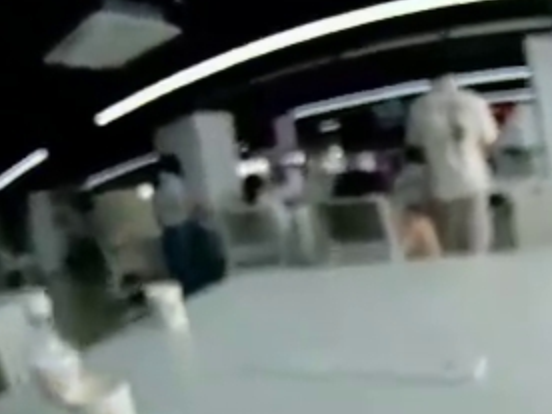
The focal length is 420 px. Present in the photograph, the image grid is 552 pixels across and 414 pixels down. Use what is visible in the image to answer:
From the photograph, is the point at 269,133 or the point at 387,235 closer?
the point at 387,235

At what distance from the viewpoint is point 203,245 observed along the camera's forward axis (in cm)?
356.2

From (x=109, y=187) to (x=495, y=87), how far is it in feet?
17.215

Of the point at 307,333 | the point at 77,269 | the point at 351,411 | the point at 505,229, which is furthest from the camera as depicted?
the point at 77,269

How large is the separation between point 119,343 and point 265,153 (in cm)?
299.1

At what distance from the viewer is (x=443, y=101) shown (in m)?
2.413

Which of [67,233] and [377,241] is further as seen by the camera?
[67,233]

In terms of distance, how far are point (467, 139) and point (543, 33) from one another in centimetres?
349.7

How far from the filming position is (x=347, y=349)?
55.5 cm

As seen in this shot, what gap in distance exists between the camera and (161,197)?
3673 mm

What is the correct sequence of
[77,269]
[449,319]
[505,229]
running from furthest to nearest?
1. [77,269]
2. [505,229]
3. [449,319]

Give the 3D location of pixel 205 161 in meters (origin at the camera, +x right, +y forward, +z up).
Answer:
(-0.928, 5.483, 0.606)

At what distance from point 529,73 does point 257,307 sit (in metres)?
5.449

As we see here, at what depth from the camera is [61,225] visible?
506.5 cm

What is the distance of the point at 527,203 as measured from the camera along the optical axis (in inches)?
103.48

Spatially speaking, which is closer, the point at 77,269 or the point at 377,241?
the point at 377,241

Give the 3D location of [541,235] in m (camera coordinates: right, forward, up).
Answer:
(1.854, 2.585, -0.154)

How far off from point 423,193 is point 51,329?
2.494 metres

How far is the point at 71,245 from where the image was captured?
5.079 metres

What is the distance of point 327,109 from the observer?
5552mm

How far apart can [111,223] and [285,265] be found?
2866mm

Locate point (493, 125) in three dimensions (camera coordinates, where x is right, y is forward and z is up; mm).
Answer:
(1328, 2393, 553)

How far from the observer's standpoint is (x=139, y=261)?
13.623 feet
